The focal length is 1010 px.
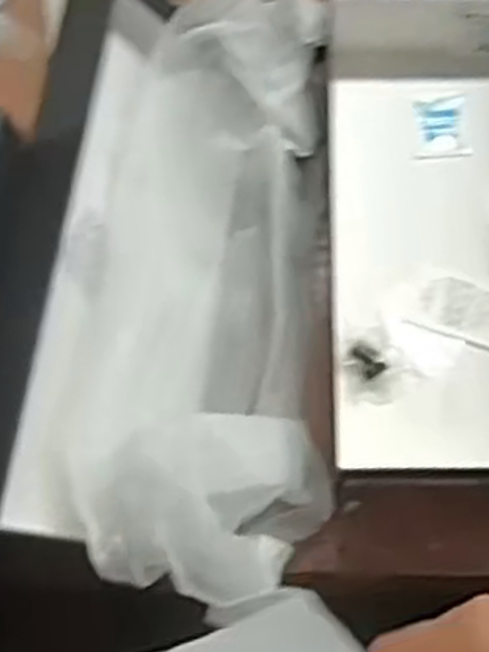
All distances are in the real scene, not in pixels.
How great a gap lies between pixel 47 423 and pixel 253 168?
0.194 meters

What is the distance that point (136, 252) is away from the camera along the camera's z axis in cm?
58.4

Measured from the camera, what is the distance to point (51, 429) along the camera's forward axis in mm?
553

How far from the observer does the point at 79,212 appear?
1.836 feet

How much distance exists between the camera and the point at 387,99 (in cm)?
66.3

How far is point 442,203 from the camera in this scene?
0.650 m

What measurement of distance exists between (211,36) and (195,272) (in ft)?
0.463

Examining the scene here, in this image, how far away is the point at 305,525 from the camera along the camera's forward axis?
23.15 inches

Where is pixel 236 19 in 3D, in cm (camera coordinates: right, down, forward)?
(-0.5, -18.3, 58.8)

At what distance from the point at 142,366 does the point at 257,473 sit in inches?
3.84

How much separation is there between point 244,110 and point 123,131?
0.258 ft

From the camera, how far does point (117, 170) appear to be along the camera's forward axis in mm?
572

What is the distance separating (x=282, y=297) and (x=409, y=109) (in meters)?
0.169

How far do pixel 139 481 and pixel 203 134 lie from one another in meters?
0.210

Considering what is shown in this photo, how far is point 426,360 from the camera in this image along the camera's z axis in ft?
2.045

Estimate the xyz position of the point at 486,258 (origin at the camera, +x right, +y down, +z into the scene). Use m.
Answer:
(0.156, -0.044, 0.642)

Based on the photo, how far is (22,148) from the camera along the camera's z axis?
20.80 inches

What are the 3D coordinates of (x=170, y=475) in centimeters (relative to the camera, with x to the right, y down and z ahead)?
(-3.7, 7.5, 52.7)
